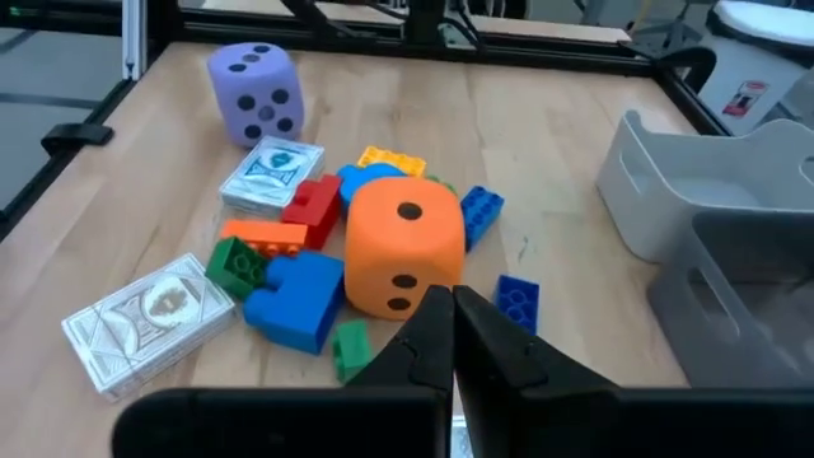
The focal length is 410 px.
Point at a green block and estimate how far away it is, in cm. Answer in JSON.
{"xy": [235, 267], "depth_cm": 29.4}
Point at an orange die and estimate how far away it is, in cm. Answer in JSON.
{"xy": [405, 216], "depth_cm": 28.3}
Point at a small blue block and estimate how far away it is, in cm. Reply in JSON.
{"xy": [293, 307], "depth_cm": 28.1}
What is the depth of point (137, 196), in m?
0.375
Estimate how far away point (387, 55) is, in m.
0.603
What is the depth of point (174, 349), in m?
0.270
